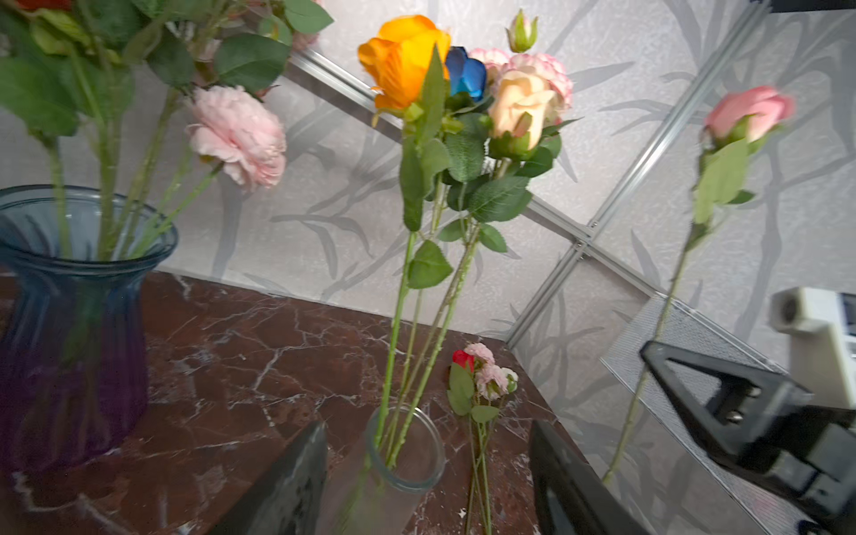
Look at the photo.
If this photo were mirrored horizontally, which would appear on the right, the blue rose @ 468,73 or the blue vase? The blue vase.
Which way would a fan aimed from the blue rose @ 468,73 at the pink flower @ 239,134 push the air, left or right as seen by the camera? Left.
To get the pink flower @ 239,134 out of the picture by the shortest sideways route, do I slide it right or left? Left.
To slide the blue vase away from the centre of the photo, which side of it should you push on, left or right? Right.
If a horizontal line sweeps down the photo from its top edge, which would it touch first, the blue rose @ 468,73 or the blue vase? The blue rose.
If the image is read out row by row starting from the top, is the pink flower @ 239,134 reached before the blue vase? Yes.
